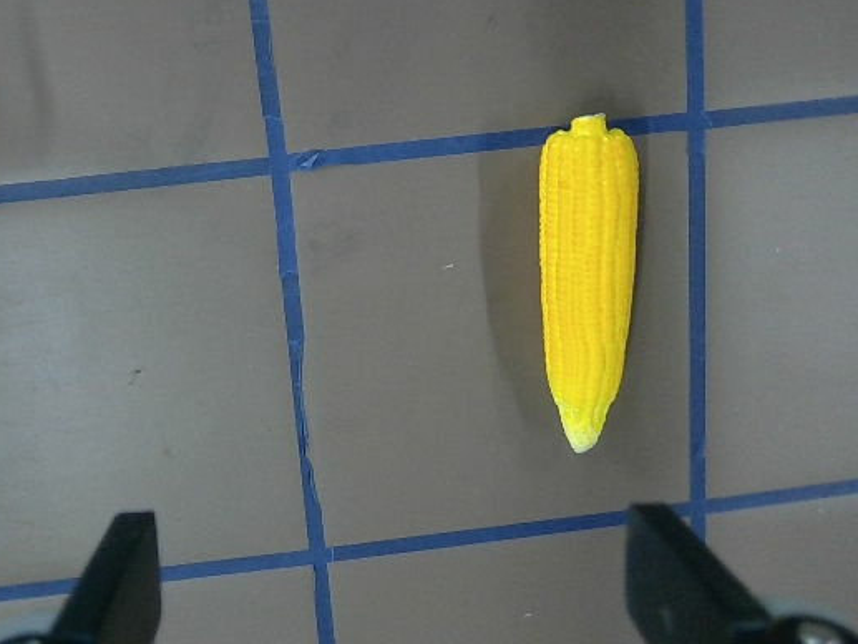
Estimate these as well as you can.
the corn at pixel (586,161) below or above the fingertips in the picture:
above
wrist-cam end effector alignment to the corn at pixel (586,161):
right by 11.7 cm / up by 7.7 cm
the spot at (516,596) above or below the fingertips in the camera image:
below
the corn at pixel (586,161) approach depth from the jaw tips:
24.5 cm
